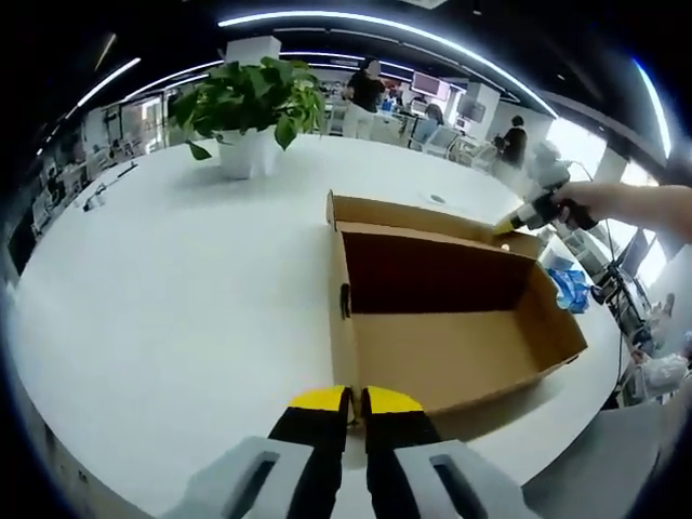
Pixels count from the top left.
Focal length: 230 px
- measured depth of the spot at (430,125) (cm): 204
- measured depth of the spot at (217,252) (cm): 28
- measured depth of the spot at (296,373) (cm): 19
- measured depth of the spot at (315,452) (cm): 6
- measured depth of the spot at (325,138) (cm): 81
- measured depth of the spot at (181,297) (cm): 22
